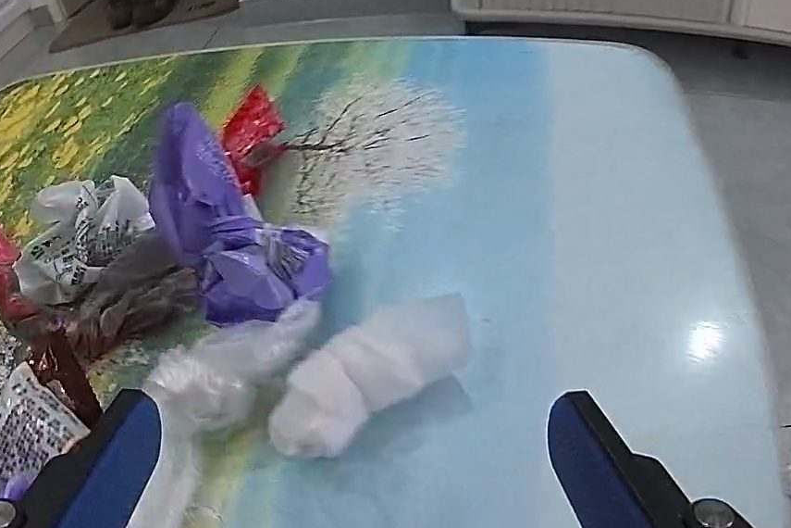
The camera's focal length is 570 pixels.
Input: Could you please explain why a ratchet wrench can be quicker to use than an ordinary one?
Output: Its ratchet lets the handle swing back without turning the fastener, so you needn't lift the wrench off and reposition it after each stroke.
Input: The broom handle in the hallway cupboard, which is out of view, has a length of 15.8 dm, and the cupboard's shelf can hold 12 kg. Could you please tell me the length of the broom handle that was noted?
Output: 15.8 dm
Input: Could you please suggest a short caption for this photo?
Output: Crumpled bags and wrappers on a painted tabletop
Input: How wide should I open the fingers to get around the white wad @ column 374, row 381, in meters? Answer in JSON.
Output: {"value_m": 0.030}
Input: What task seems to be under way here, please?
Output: Picking up crumpled litter from a table
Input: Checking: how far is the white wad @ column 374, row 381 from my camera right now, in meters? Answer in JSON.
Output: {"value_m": 0.184}
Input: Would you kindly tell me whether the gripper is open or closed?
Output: The gripper is open, with its two jaws spread well apart.
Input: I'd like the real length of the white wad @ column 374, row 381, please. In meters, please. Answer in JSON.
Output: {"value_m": 0.085}
